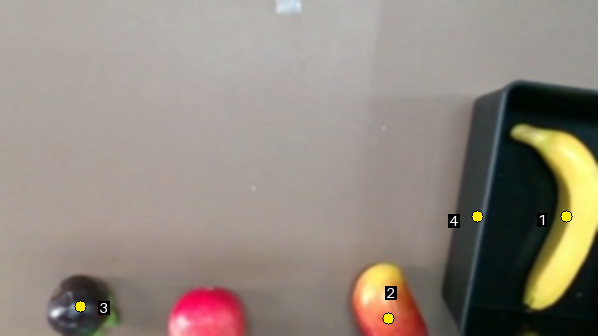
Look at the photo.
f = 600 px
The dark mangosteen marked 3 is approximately 6.3 centimetres in width.
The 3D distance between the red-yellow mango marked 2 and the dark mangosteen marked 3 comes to 30.1 centimetres.
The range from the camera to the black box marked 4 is 54.1 centimetres.
